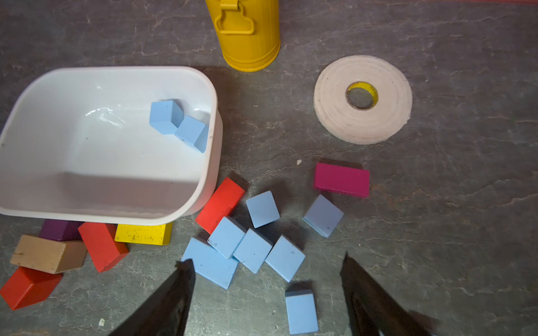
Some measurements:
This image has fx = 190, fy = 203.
In top-left-origin pixel coordinates, would checking whether the y of the longer flat blue block at x=211, y=266 exceeds the y of the red block at x=220, y=203 return true?
yes
Of the longer flat blue block at x=211, y=266 and the lone blue block at x=301, y=311, how many sit further left in the photo than the lone blue block at x=301, y=311: none or one?
one
Between the claim that the lone blue block at x=301, y=311 is further left than the longer flat blue block at x=211, y=266 and the claim that the longer flat blue block at x=211, y=266 is further left than the lone blue block at x=301, y=311, which is mistaken, the first claim or the second claim?
the first claim
With y pointing up, when moving the mouse from the red block at x=220, y=203 to the lone blue block at x=301, y=311, is the vertical offset positive or negative?
negative
